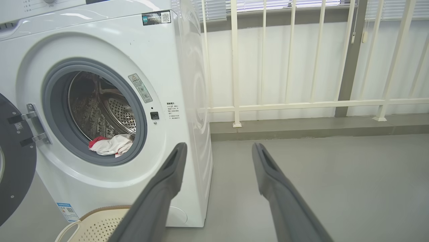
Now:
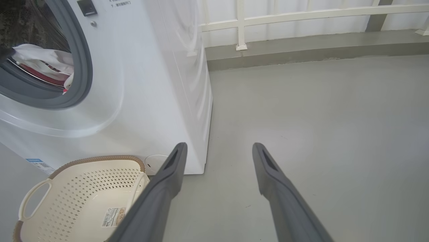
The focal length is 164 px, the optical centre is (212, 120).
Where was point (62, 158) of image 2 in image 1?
[90, 205]
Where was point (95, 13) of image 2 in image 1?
[158, 118]
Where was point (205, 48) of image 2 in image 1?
[209, 123]
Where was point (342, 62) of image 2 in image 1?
[316, 140]
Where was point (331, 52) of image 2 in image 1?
[307, 132]
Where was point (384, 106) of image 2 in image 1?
[349, 178]
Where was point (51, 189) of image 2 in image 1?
[78, 229]
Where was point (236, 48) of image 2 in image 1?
[233, 125]
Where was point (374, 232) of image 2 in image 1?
out of view
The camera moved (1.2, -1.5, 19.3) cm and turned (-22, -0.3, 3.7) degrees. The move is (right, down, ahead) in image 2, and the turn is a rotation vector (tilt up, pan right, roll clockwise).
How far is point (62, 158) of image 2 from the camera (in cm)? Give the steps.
In image 1: (90, 205)
Lens distortion: too large to triangulate
Estimated depth ≈ 45.4 cm
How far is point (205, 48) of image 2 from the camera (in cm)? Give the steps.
In image 1: (209, 123)
Lens distortion: small
Corrected for the turn = (209, 123) rotated by (22, 0.3, -3.7) degrees = (208, 57)
Shift in y = 57 - 48 = 9 px, too small to triangulate
Estimated depth ≈ 100.2 cm
